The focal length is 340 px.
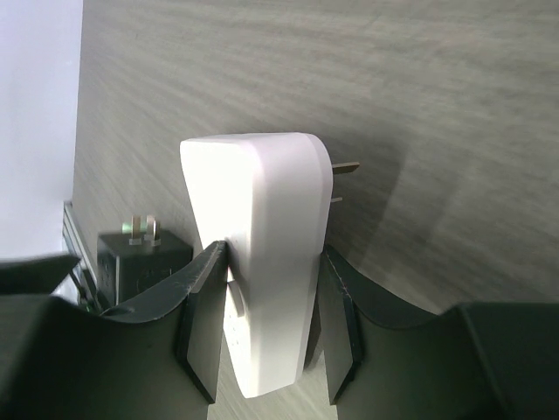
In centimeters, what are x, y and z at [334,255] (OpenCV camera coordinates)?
(2.0, 1.7, 12.4)

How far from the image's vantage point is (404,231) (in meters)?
0.138

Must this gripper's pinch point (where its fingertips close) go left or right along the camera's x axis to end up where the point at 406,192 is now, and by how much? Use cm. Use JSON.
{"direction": "right", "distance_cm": 5.3}

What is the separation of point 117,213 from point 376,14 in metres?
0.395

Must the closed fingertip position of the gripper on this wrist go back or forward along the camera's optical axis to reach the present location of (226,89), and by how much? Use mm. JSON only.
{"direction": "forward", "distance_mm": 82}

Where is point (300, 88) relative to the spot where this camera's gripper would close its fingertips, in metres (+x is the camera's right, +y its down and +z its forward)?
(0.013, -0.081, 0.029)

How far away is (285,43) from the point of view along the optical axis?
18.6cm

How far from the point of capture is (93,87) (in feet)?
1.643

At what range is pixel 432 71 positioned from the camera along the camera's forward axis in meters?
0.126

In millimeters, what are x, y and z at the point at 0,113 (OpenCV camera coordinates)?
(-471, -162, 569)

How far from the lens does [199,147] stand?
168 millimetres

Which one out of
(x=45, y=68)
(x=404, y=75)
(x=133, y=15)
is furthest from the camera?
(x=45, y=68)

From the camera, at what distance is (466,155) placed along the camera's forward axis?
4.66 inches

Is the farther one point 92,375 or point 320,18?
point 320,18

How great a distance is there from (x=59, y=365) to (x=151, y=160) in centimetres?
32.9

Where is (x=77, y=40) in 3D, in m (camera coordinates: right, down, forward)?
(-0.346, -0.287, 0.575)

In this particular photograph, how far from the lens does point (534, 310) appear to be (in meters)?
0.034

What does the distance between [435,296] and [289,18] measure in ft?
0.509

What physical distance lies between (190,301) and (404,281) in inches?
3.61

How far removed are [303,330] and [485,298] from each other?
7.2 cm

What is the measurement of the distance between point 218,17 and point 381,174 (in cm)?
17.2

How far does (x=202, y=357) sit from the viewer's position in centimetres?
8.5

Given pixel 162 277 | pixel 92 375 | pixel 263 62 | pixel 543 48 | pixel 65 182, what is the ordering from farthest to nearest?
1. pixel 65 182
2. pixel 162 277
3. pixel 263 62
4. pixel 543 48
5. pixel 92 375

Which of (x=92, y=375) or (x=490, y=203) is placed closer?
(x=92, y=375)

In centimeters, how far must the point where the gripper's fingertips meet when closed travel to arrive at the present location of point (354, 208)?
4.1

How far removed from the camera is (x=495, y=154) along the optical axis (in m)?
0.112

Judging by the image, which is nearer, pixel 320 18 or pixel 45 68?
pixel 320 18
